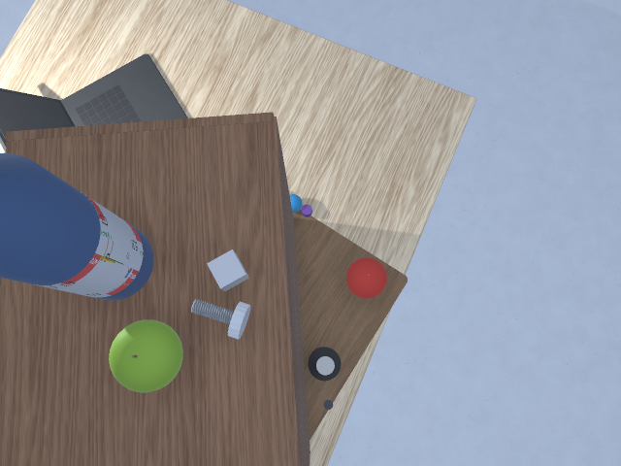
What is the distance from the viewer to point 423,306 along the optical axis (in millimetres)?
1819

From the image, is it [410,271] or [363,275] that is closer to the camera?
[363,275]

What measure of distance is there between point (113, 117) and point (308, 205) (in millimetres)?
486

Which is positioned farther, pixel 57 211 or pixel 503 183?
pixel 503 183

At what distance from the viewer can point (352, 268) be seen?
1.09m

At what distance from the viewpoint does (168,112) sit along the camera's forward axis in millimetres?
1215

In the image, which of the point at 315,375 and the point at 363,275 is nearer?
the point at 315,375

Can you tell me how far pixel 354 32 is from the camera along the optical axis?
2030mm

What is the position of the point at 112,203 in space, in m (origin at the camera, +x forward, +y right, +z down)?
(0.624, -0.230, -0.034)

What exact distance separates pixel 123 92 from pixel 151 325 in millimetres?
841

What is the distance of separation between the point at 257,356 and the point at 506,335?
141.8cm

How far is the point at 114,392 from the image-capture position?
0.58 metres

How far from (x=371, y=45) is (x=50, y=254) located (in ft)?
5.99

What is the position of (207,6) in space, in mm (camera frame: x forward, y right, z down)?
(1283, -246, -540)

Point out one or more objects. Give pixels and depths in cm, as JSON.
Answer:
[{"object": "block", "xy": [228, 270], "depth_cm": 57.5}, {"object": "bolt", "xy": [225, 316], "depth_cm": 57.2}]

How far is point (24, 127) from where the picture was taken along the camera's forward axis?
1078mm

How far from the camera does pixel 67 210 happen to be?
397 mm

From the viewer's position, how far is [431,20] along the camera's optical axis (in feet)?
6.68
